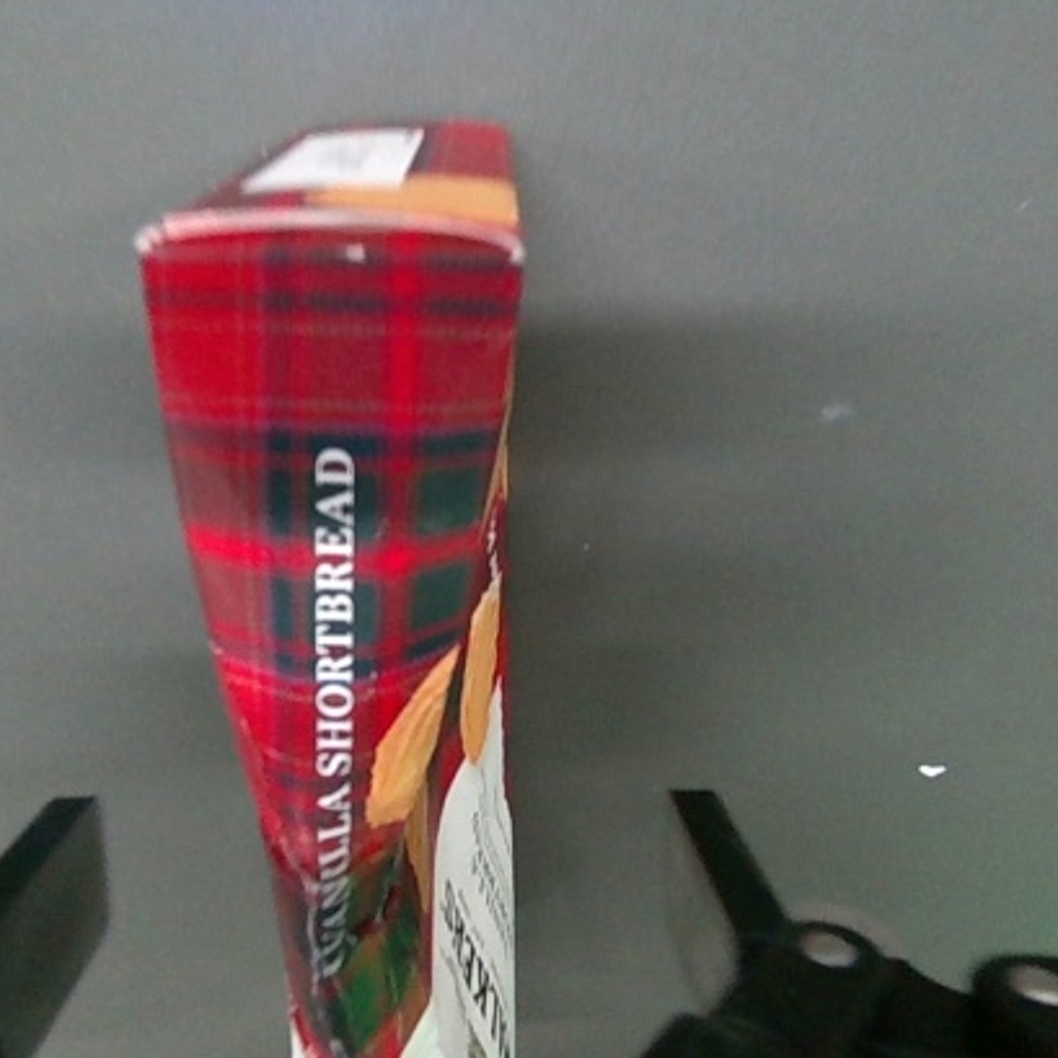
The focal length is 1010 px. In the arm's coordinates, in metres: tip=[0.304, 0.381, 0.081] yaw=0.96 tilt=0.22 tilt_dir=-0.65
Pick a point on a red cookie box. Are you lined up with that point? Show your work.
Red cookie box: at (355, 629)
Spot straight below the gripper: (377, 805)
Offset right in the image ≈ 0.000 m
Offset up in the image ≈ 0.043 m
Image right, in the arm's axes = (cos(yaw), sin(yaw)) = (cos(0.96), sin(0.96)) = (0.574, 0.819)
Image up, in the arm's axes = (-sin(yaw), cos(yaw)) = (-0.819, 0.574)
Move = offset right × image right + offset up × image up = 0.000 × (0.574, 0.819) + 0.043 × (-0.819, 0.574) = (-0.035, 0.025) m
New position = tip + move = (0.304, 0.381) + (-0.035, 0.025) = (0.269, 0.406) m
Distance to move = √((-0.035)² + 0.025²) = 0.043 m
Lined up (within 0.02 m)? 0.043 ≥ 0.02, so no
